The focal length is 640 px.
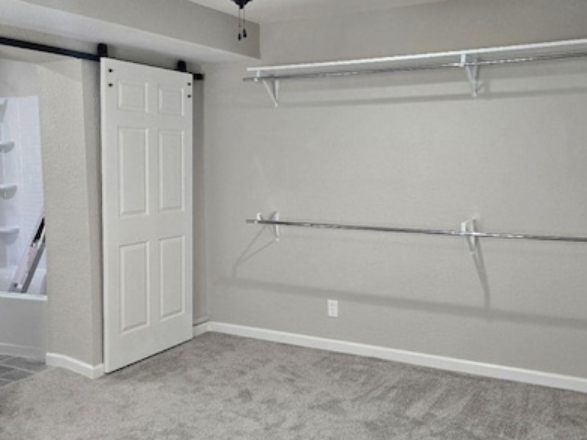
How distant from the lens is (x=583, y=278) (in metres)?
3.67

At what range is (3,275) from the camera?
17.7 feet

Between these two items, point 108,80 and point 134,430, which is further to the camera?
point 108,80

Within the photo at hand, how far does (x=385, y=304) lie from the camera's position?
4.29m

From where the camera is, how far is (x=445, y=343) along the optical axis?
412 cm

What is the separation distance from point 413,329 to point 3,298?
2.79 meters

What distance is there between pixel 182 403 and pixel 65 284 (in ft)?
3.74

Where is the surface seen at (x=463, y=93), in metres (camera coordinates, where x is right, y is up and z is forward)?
(1.03, 0.76, 3.91)

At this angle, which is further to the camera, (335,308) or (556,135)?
(335,308)

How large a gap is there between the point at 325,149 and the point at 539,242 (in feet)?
4.92

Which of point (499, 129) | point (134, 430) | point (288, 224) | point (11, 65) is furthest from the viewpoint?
point (11, 65)

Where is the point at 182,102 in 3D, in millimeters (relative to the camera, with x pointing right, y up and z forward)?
(-777, 817, 4454)

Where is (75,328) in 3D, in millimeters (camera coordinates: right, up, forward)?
(-1376, -683, 4015)

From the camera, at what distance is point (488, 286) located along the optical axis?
3932mm

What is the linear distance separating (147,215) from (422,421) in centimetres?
216

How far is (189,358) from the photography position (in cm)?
433

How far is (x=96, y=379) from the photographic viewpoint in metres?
3.92

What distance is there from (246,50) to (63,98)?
4.22 feet

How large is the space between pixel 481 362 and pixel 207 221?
86.9 inches

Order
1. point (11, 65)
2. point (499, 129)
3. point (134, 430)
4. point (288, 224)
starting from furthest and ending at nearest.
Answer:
1. point (11, 65)
2. point (288, 224)
3. point (499, 129)
4. point (134, 430)

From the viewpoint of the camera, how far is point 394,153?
4.15m

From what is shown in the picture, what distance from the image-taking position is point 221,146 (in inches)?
189

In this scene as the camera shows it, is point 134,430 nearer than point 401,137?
Yes
